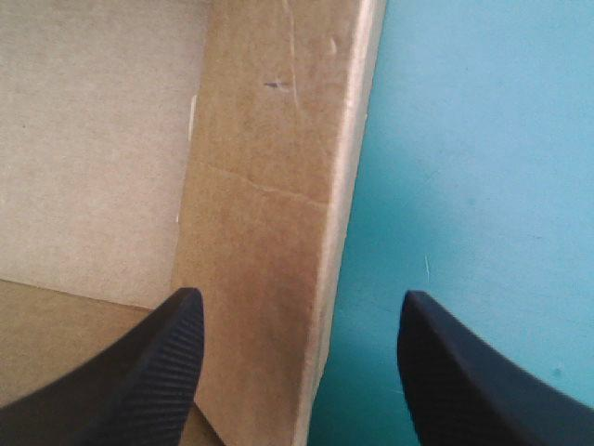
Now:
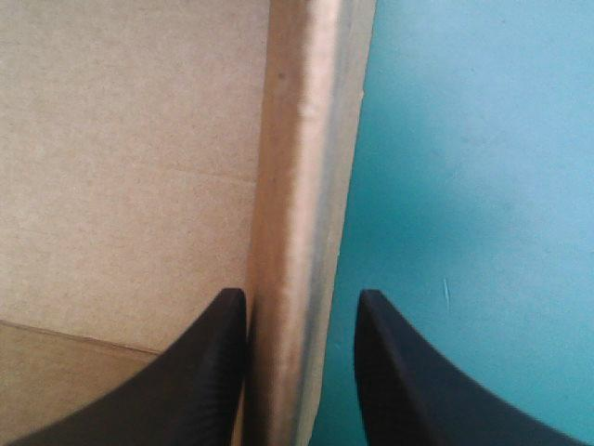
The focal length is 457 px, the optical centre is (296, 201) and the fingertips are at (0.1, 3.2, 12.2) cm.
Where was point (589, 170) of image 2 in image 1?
[530, 173]
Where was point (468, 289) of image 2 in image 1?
[443, 265]
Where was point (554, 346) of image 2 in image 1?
[509, 308]
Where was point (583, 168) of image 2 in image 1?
[526, 172]
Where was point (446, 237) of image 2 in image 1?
[425, 225]
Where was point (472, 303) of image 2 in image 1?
[446, 276]
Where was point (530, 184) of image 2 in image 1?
[488, 184]
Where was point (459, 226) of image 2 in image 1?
[435, 216]
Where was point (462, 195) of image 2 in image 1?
[438, 192]
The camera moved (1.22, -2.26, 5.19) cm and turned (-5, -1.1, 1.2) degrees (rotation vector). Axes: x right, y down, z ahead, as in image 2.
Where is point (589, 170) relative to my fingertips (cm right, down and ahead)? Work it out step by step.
In image 1: (530, 173)
Lens distortion: small
Without the rotation = (530, 173) rotated by (5, 1.1, -1.2) degrees = (542, 127)
Parallax in x = 542 - 589 = -47 px
Pixels from centre = 542 - 296 = 246 px
Depth = (focal length × move right - pixels from centre × move ahead) / parallax = (457 × 1.22 - 246 × 5.19) / (-47) = (557.54 - 1276.74) / (-47) = -719.2 / (-47) = 15.3 cm
Right of the camera = (x - centre x) × depth / focal length = (589 - 296) × 15.3 / 457 = 9.8 cm
Down from the camera = (y - centre y) × depth / focal length = (170 - 201) × 15.3 / 457 = -1.0 cm
From the fingertips = (right, down, depth) - fingertips = (9.8, -1.0, 15.3) - (0.1, 3.2, 12.2) = (9.7, -4.2, 3.1) cm
Between the fingers? no
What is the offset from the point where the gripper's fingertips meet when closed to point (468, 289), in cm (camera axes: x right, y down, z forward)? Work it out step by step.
In image 1: (443, 265)
Lens distortion: small
Without the rotation = (443, 265) rotated by (5, 1.1, -1.2) degrees = (452, 222)
Parallax in y = 222 - 289 = -67 px
Pixels from centre = 222 - 201 = 21 px
Depth = (focal length × move down - pixels from centre × move ahead) / parallax = (457 × (-2.26) - 21 × 5.19) / (-67) = (-1032.82 - 108.99) / (-67) = -1141.81 / (-67) = 17.0 cm
Right of the camera = (x - centre x) × depth / focal length = (468 - 296) × 17.0 / 457 = 6.4 cm
Down from the camera = (y - centre y) × depth / focal length = (289 - 201) × 17.0 / 457 = 3.3 cm
From the fingertips = (right, down, depth) - fingertips = (6.4, 3.3, 17.0) - (0.1, 3.2, 12.2) = (6.3, 0.1, 4.8) cm
Between the fingers? no
